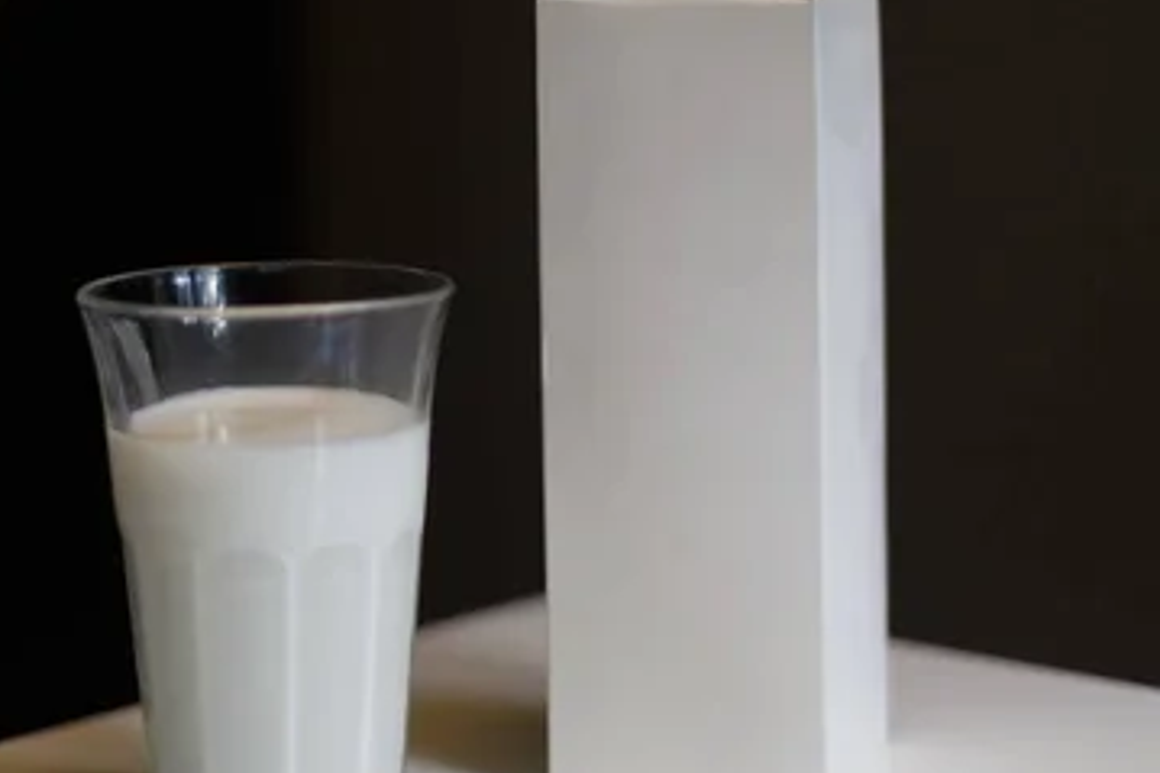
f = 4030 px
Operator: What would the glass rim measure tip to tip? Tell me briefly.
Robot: close to 8.8 centimeters
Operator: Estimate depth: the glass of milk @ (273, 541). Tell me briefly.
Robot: The glass of milk @ (273, 541) sits about 89.6 centimeters away.
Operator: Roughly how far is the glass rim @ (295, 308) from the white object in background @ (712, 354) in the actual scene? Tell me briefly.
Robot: I get 9.9 centimeters.
